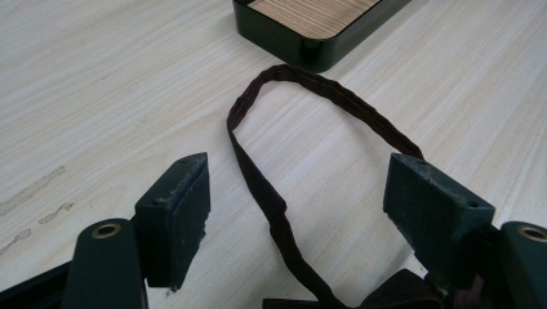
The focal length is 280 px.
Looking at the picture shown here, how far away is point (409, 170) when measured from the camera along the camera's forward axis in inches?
3.47

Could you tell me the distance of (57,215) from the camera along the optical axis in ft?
0.505

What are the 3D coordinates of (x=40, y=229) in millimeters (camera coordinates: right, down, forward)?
(-126, 41, 150)

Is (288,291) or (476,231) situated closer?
(476,231)

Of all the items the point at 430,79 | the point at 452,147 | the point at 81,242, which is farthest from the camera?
the point at 430,79

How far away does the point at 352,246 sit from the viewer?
146 millimetres

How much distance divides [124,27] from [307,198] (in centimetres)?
21.9

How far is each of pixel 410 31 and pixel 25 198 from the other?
30.5 centimetres

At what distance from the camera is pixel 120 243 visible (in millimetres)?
60

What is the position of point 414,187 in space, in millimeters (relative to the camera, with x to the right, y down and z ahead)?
(43, 10, 86)

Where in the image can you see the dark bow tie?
(272, 200)

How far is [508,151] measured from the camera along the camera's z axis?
0.583ft

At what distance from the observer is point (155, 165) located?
0.561 ft

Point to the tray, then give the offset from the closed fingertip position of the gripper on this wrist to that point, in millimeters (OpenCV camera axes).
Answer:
(310,39), offset (15, -86, 76)

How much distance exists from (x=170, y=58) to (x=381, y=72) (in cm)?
16.5

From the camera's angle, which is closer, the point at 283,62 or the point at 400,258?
the point at 400,258

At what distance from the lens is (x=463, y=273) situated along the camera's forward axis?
7.1cm

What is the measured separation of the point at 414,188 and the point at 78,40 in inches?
10.88

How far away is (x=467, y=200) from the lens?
2.75 inches
